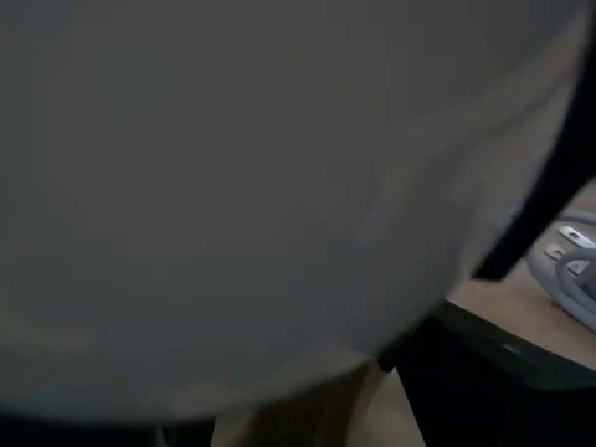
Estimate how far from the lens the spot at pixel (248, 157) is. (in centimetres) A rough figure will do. Close to 4 cm.
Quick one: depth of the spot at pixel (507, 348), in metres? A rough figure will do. Approximately 0.07 m.
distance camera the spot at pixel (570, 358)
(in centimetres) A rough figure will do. It's 16 cm away.
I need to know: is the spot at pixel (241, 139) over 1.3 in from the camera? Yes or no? yes
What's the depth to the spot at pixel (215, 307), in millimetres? Its depth is about 48 mm.
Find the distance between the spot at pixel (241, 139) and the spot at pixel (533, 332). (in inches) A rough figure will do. ~7 in
